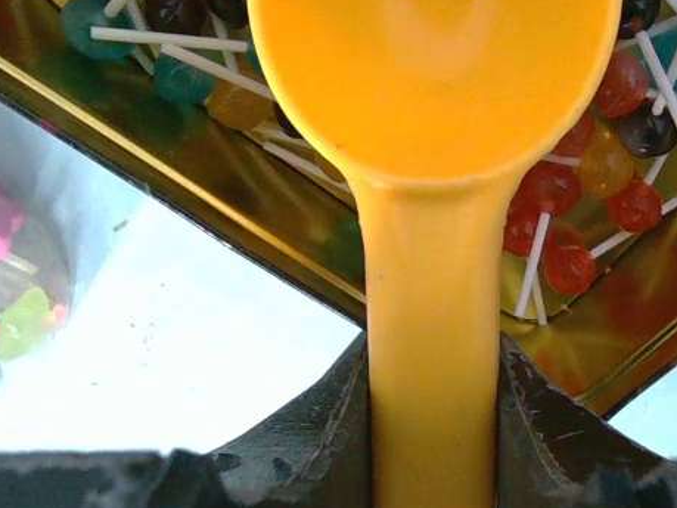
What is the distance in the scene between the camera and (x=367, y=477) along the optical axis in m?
0.113

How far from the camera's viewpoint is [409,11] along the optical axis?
97 mm

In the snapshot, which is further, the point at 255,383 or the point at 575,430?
the point at 255,383

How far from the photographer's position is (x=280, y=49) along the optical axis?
10.1cm

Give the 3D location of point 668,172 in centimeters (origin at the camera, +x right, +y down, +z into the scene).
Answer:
(8.6, -2.1, 15.5)

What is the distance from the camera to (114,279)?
20.5cm

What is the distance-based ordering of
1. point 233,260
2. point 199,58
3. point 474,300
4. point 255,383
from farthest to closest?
point 255,383
point 233,260
point 199,58
point 474,300

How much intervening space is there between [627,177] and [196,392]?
15.4cm

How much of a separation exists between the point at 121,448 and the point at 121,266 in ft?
0.251

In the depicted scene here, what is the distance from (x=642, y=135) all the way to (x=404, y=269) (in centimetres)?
8.6

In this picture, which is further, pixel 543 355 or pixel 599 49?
pixel 543 355

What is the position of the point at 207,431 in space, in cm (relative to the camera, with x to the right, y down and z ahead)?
(-4.5, 6.3, 23.2)

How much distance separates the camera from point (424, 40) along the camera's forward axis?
9.7 cm

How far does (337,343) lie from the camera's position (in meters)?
0.208

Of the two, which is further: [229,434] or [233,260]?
[229,434]

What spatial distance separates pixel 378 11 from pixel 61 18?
0.257ft

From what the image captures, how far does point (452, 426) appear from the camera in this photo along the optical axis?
0.101 metres

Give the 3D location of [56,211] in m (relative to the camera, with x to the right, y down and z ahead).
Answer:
(-0.079, -0.012, 0.196)

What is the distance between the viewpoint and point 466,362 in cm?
10.0

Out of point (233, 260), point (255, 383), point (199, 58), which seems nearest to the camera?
point (199, 58)

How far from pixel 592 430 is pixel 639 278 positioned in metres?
0.085

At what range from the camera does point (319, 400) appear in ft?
0.338

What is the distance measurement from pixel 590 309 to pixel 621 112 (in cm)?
5.2
